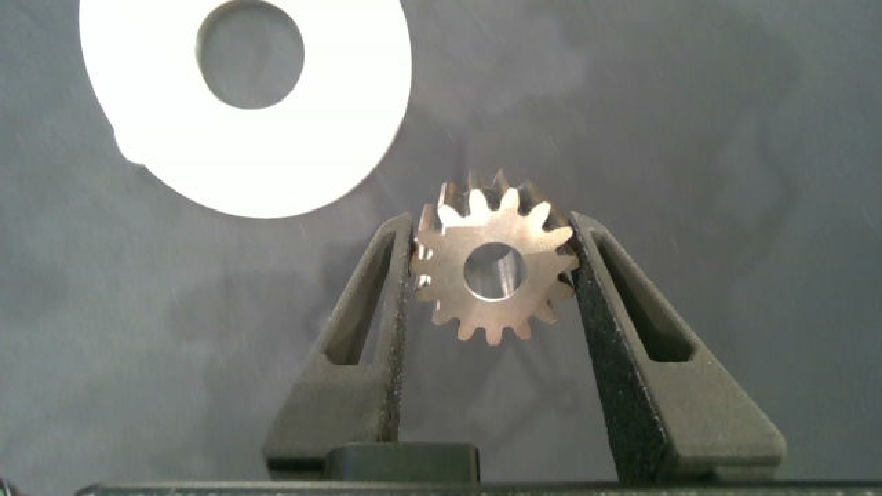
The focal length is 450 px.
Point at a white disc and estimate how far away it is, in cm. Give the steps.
Position in the image: (265, 163)
Endpoints: (104, 108), (405, 108)
Apparent size = 405 − 104 = 301 px
True size ≈ 13.3 cm
Distance = focal length × true size ÷ apparent size = 450 × 13.3 ÷ 301 = 19.9 cm
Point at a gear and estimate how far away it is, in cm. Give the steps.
Position in the image: (503, 266)
Endpoints: (418, 244), (568, 271)
Apparent size = √((568 − 418)² + (271 − 244)²) = 152 px
True size ≈ 3.6 cm
Distance = focal length × true size ÷ apparent size = 450 × 3.6 ÷ 152 = 10.7 cm
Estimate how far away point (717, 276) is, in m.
0.240
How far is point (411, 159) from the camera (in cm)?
21.8
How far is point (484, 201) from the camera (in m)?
0.103
